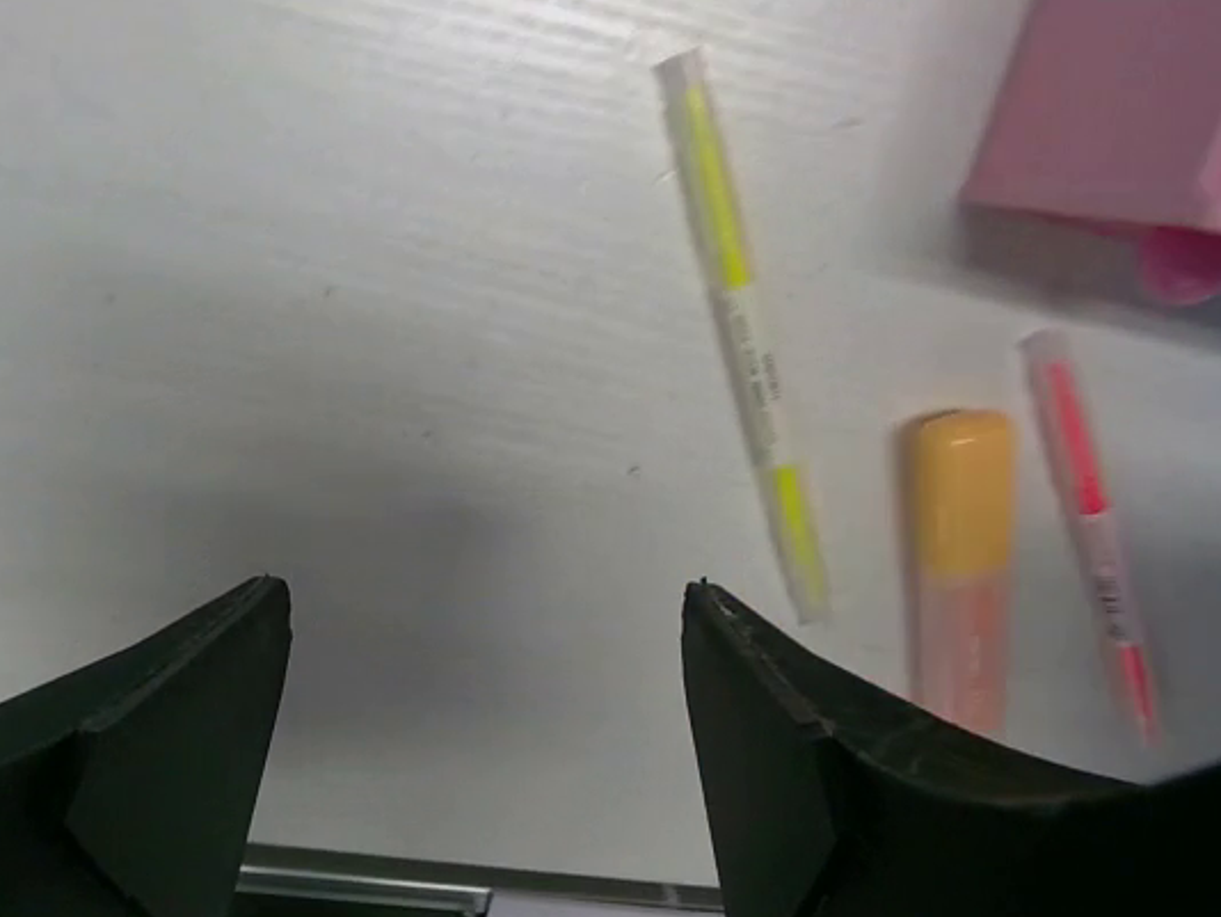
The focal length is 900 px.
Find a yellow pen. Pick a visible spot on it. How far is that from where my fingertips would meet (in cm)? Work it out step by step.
Where the fingertips would meet: at (480, 601), depth ≈ 14.9 cm
Yellow pen: at (737, 332), depth ≈ 22.5 cm
Forward = object depth − fingertip depth = 22.5 − 14.9 = 7.6 cm
Right of the fingertips ≈ 6.2 cm
Down from the fingertips ≈ -5.9 cm
Total distance = √(forward² + right² + down²) = √(7.6² + 6.2² + (-5.9)²) = 11.4 cm
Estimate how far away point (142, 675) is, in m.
0.10
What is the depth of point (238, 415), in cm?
22.0
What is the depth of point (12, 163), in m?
0.20
